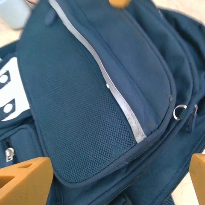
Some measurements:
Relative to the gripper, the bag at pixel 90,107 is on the left.
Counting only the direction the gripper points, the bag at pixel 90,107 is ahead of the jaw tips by 79 millimetres.
